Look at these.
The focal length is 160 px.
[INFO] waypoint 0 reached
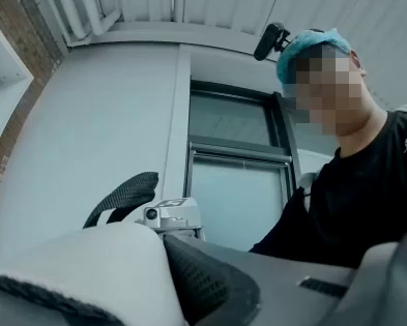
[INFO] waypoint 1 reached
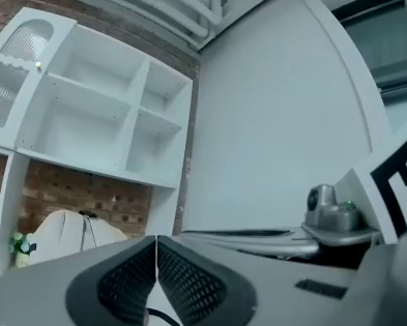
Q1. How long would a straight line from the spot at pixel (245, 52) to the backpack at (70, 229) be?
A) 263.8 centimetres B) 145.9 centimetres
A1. B) 145.9 centimetres

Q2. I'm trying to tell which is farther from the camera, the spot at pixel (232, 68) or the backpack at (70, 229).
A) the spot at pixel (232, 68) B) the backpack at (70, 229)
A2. A) the spot at pixel (232, 68)

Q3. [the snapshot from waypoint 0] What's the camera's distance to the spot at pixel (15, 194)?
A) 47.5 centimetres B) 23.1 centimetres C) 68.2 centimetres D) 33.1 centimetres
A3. A) 47.5 centimetres

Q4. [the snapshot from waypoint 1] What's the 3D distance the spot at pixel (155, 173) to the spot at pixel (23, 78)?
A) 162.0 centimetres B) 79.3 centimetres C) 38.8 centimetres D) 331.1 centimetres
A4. B) 79.3 centimetres

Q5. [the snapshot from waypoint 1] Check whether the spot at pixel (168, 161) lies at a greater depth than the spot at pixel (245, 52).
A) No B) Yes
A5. A) No

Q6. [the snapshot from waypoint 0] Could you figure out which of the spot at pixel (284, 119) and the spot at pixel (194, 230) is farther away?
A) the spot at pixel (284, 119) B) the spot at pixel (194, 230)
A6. A) the spot at pixel (284, 119)

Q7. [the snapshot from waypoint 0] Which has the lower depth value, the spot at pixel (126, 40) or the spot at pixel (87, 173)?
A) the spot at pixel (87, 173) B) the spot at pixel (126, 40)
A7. A) the spot at pixel (87, 173)

